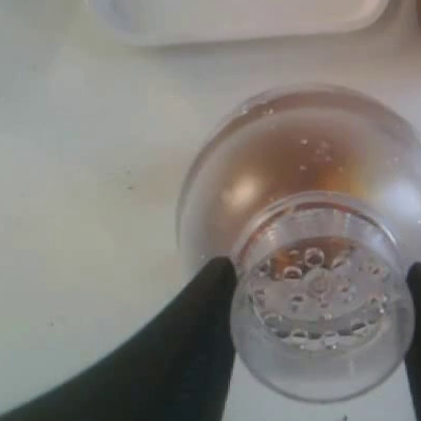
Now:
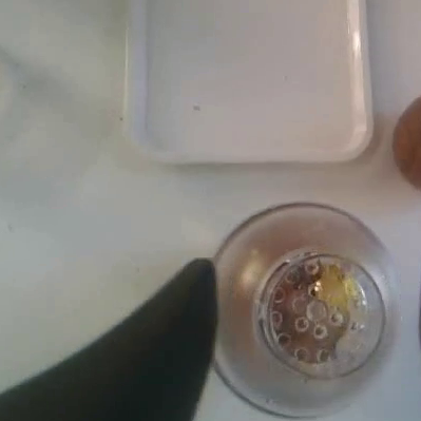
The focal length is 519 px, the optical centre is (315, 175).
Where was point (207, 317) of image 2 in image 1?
on the gripper
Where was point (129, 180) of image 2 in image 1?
[103, 71]
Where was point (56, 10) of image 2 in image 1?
out of view
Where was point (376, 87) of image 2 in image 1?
out of view
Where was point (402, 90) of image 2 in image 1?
out of view
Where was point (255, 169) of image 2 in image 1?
[252, 47]
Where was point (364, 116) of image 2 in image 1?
out of view
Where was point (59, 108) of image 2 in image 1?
out of view
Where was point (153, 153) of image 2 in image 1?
[126, 36]
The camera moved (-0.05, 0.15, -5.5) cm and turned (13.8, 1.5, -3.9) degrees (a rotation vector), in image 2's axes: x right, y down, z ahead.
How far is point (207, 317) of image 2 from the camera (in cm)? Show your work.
Match in image 1: it moves with the camera, so can't triangulate
Depth ≈ 11.3 cm
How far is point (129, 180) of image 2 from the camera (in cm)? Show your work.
Match in image 1: (103, 71)
Lens distortion: small
With the camera's turn undone = (103, 71) rotated by (-13.8, -1.5, 3.9) degrees = (95, 182)
Parallax in x = 95 - 129 = -34 px
Pixels from centre = 95 - 315 = -220 px
Depth = (focal length × move right - pixels from centre × move ahead) / parallax = (519 × (-0.05) - (-220) × (-5.5)) / (-34) = (-25.95 - 1210) / (-34) = -1235.95 / (-34) = 36.4 cm
